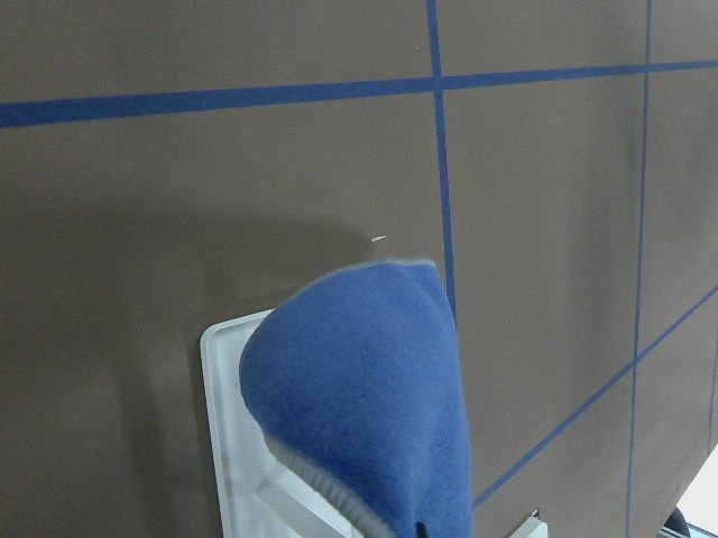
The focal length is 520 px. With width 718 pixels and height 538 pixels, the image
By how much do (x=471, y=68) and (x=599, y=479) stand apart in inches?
23.71

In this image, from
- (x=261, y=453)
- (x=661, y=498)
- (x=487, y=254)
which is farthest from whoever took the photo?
(x=661, y=498)

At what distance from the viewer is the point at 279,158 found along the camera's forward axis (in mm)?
315

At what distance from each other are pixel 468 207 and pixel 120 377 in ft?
0.976

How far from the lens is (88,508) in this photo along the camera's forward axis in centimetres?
26.9

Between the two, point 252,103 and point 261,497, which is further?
point 261,497

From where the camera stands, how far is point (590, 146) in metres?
0.570

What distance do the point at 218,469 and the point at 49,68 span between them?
0.233 meters

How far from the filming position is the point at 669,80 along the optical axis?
68.7 cm

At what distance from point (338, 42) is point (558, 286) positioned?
36.7 cm

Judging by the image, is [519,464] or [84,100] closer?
[84,100]

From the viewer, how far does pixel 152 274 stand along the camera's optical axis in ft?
0.899

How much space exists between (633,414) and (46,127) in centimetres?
82.7

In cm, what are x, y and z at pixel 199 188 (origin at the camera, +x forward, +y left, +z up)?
(28.4, 8.7, 4.5)

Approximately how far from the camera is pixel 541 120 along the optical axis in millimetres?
498

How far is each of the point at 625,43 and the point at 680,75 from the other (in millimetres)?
184

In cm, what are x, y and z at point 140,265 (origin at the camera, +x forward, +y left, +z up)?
(27.0, 11.3, 0.4)

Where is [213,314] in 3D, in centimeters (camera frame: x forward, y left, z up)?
(30.1, 8.4, -2.4)

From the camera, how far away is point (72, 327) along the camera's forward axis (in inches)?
9.93

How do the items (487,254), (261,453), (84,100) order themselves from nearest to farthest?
(84,100)
(261,453)
(487,254)

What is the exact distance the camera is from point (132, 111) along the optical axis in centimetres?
25.6

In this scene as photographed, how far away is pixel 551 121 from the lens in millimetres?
510

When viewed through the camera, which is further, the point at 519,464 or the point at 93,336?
the point at 519,464
